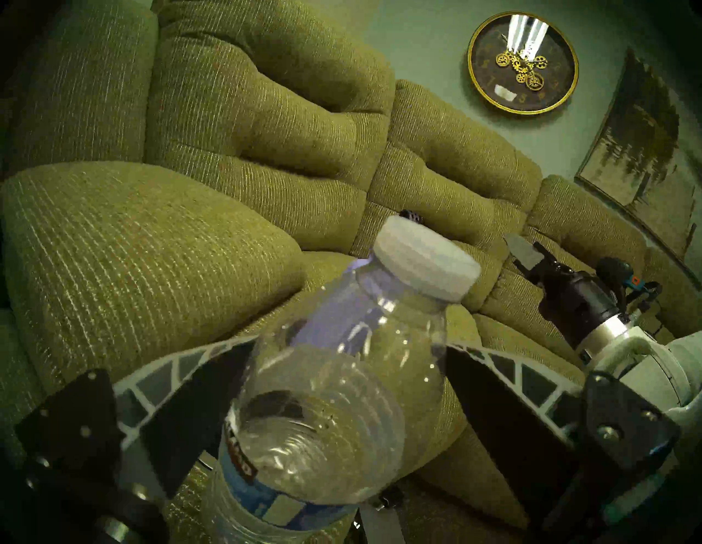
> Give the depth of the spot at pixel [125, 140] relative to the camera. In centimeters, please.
42.6 centimeters
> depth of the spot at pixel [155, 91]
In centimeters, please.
44.3 centimeters
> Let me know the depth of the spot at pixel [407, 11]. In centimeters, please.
130.8 centimeters
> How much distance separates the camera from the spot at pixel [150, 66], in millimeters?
422 millimeters
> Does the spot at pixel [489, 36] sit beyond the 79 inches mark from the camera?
No
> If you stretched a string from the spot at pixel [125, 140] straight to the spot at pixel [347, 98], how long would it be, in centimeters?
58.6 centimeters
